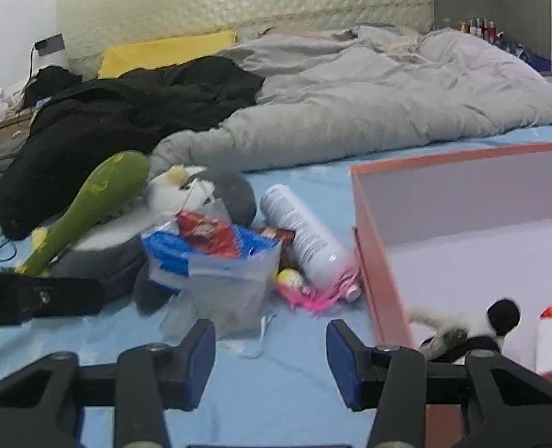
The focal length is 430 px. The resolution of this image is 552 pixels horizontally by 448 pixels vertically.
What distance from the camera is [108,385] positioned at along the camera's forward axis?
0.083 meters

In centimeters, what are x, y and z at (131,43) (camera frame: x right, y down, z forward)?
(-67.6, -84.8, 181.2)

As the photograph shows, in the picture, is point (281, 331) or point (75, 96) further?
point (75, 96)

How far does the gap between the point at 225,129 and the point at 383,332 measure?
1.680 feet

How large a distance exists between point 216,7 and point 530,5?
1.470 metres

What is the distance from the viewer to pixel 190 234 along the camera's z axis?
0.496 meters

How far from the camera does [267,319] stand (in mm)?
459

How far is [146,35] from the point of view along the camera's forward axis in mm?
1817

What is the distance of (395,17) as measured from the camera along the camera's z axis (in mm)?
1799

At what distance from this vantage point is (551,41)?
1.484 meters

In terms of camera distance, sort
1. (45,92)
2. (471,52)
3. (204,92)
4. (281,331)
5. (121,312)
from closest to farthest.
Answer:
(281,331) → (121,312) → (204,92) → (471,52) → (45,92)

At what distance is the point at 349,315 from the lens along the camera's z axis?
44.2 cm

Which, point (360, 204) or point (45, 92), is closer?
point (360, 204)

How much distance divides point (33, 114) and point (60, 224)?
4.849ft

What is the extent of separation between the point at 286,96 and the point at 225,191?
0.421 metres

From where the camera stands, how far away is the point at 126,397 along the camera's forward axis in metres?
0.071

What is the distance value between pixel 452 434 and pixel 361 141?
0.599 metres

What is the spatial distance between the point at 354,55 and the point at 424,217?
73.4 centimetres

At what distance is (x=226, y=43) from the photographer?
1.739m

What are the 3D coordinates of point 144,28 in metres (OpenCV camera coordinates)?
(-0.613, -0.920, 1.802)

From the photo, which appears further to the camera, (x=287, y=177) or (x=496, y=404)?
(x=287, y=177)

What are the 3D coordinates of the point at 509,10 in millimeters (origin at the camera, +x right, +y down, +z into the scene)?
(1166, -1067, 1721)

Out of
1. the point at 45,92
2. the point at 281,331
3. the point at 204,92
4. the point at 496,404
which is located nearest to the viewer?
the point at 496,404
